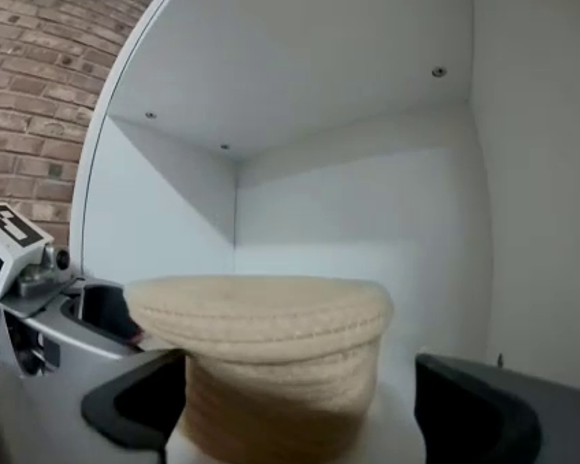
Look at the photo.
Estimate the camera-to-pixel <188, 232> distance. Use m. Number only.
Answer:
0.319
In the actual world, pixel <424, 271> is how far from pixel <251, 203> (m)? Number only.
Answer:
0.296
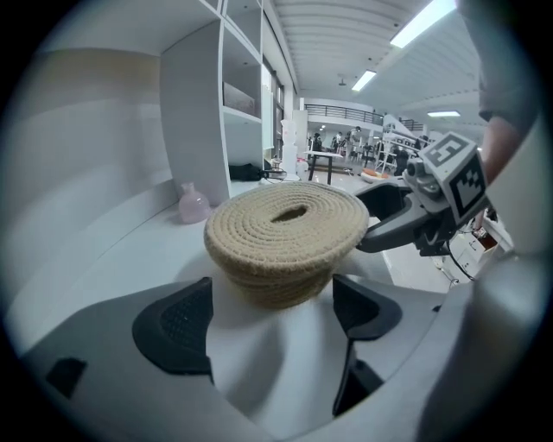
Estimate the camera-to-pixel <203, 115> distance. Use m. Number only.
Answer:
0.233
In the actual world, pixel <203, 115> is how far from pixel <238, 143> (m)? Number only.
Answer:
0.277
